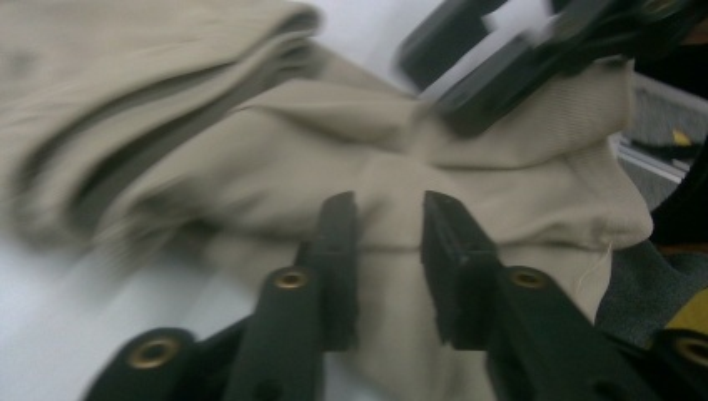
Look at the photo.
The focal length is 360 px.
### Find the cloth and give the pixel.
column 276, row 157

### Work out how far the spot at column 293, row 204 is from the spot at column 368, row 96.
Straight line: 6.3 centimeters.

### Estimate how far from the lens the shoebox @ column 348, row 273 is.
I can't spot any shoebox.

